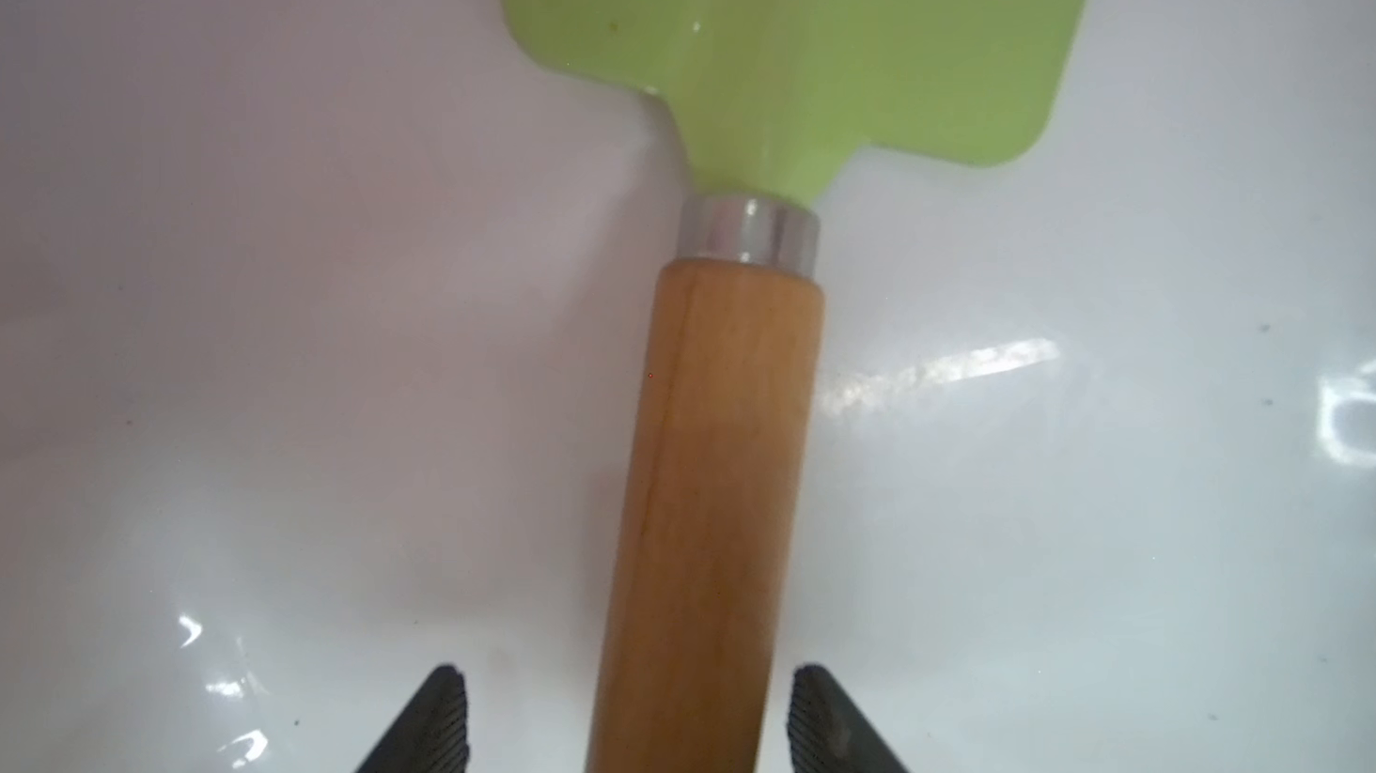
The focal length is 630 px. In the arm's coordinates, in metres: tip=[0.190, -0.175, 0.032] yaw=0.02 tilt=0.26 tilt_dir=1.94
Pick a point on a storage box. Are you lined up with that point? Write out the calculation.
Storage box: pixel (111, 381)
Where the gripper would land: (624, 707)
Offset right in the picture ≈ -0.092 m
Offset up in the picture ≈ 0.041 m
Picture right, in the arm's axes = (cos(yaw), sin(yaw)) = (cos(0.02), sin(0.02)) = (1.000, 0.020)
Picture up, in the arm's axes = (-sin(yaw), cos(yaw)) = (-0.020, 1.000)
Move = offset right × picture right + offset up × picture up = -0.092 × (1.000, 0.020) + 0.041 × (-0.020, 1.000) = (-0.093, 0.039) m
Target = tip + move = (0.190, -0.175) + (-0.093, 0.039) = (0.097, -0.136) m
Length of the move = √((-0.093)² + 0.039²) = 0.101 m
Lined up (within 0.02 m)? 0.101 ≥ 0.02, so no
